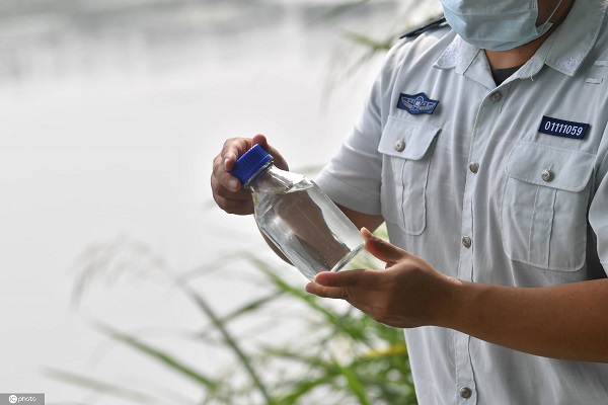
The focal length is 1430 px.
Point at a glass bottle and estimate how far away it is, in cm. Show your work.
Position in the image: (297, 216)
Opposite edges: (241, 156), (344, 264)
Size in the image = √((344 − 241)² + (264 − 156)²) = 149 px
Physical size ≈ 20.6 cm
Depth = focal length × physical size ÷ size in the image = 1430 × 20.6 ÷ 149 = 197.7 cm
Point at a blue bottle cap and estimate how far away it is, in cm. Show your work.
Position in the image: (250, 163)
Opposite edges: (235, 176), (266, 151)
Size in the image = √((266 − 235)² + (176 − 151)²) = 40 px
Physical size ≈ 5.2 cm
Depth = focal length × physical size ÷ size in the image = 1430 × 5.2 ÷ 40 = 185.9 cm
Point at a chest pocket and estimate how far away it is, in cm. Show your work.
Position in the image: (546, 206)
Opposite edges: (546, 146), (546, 268)
Size in the image = 268 − 146 = 122 px
Physical size ≈ 15.9 cm
Depth = focal length × physical size ÷ size in the image = 1430 × 15.9 ÷ 122 = 186.4 cm
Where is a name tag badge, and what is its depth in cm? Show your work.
Position in the image: (562, 128)
Opposite edges: (540, 125), (586, 131)
Size in the image = √((586 − 540)² + (131 − 125)²) = 46 px
Physical size ≈ 6.0 cm
Depth = focal length × physical size ÷ size in the image = 1430 × 6.0 ÷ 46 = 186.5 cm
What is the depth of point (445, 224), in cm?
198.8
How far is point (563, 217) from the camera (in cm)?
183.4
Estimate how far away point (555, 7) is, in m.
1.884
